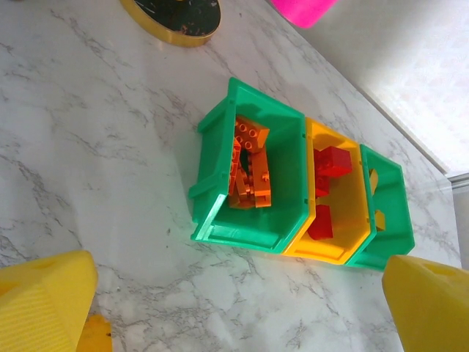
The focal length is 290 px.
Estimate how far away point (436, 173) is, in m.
0.794
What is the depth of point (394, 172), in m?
0.497
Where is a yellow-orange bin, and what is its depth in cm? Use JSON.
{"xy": [346, 199], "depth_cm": 42.4}
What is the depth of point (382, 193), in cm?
50.6
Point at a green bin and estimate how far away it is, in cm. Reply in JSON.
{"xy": [287, 186], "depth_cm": 36.1}
